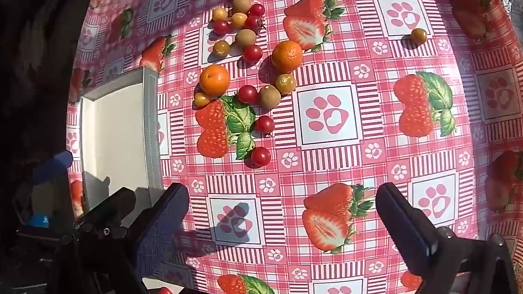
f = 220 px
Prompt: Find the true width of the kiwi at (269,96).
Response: ~2.6 centimeters

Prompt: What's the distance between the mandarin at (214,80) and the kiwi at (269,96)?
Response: ~7.1 centimeters

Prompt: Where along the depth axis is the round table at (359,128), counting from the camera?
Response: ~24.7 centimeters

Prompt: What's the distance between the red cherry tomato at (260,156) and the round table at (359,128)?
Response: ~11.8 centimeters

